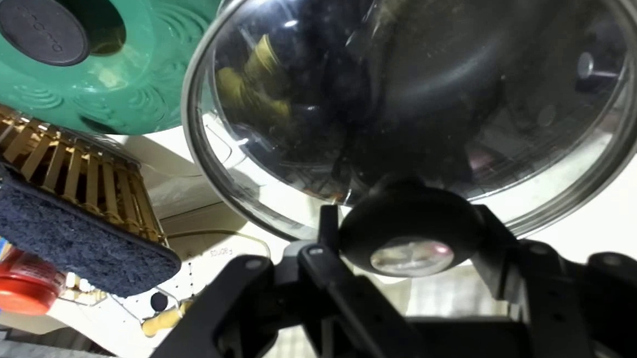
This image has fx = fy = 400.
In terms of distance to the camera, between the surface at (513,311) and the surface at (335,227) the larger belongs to the surface at (335,227).
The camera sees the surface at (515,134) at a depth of 18 centimeters.
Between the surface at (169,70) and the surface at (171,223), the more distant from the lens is the surface at (171,223).
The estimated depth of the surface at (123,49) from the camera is 29 centimeters.
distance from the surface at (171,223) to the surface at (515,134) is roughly 44 centimeters
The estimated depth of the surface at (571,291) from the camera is 9 centimeters.
